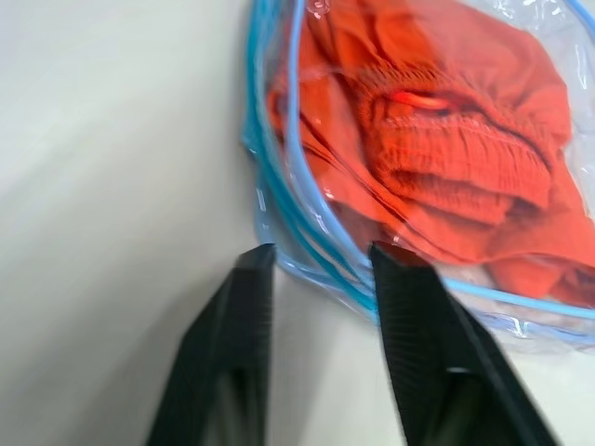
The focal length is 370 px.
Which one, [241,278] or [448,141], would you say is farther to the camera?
[448,141]

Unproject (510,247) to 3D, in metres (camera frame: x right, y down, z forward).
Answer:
(0.087, 0.010, 0.145)

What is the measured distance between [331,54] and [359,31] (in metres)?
0.015

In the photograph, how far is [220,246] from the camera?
0.113 metres

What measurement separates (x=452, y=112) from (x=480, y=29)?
2.36 inches

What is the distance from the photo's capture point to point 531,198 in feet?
0.476

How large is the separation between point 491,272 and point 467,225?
24mm

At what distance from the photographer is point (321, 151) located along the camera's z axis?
0.396 ft

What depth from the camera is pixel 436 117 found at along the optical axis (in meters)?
0.133

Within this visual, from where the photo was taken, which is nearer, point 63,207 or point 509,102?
point 63,207

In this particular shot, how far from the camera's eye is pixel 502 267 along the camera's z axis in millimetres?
148

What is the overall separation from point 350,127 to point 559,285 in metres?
0.111

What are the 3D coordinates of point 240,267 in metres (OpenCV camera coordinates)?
(-0.011, 0.010, 0.080)

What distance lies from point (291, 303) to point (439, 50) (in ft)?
0.374

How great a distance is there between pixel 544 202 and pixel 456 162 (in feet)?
0.160

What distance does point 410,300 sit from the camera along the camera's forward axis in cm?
7.3

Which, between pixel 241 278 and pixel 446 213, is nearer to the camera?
pixel 241 278

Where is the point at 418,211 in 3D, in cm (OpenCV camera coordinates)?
(4.5, -0.4, 13.2)

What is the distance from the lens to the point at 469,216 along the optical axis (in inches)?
5.50

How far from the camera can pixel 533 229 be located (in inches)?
5.81

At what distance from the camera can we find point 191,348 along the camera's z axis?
2.55 inches
